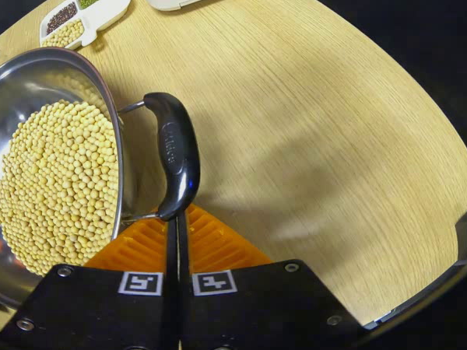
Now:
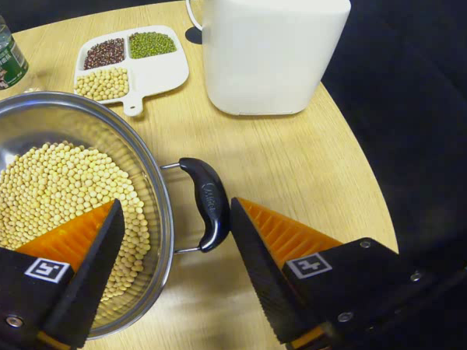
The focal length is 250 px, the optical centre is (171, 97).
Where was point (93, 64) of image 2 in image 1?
[53, 29]
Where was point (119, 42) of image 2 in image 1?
[71, 5]
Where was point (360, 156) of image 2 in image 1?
[326, 10]
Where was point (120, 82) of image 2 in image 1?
[76, 28]
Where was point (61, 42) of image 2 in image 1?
[26, 31]
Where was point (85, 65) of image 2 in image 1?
[47, 32]
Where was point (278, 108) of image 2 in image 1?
out of view
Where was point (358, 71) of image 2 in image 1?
out of view
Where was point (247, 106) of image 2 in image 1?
out of view
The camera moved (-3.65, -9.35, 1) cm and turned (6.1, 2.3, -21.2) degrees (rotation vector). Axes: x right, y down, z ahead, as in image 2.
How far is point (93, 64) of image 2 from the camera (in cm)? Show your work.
In image 1: (53, 29)
Lens distortion: too large to triangulate
Depth ≈ 35.3 cm
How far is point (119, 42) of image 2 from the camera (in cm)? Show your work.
In image 1: (71, 5)
Lens distortion: too large to triangulate
Depth ≈ 38.2 cm
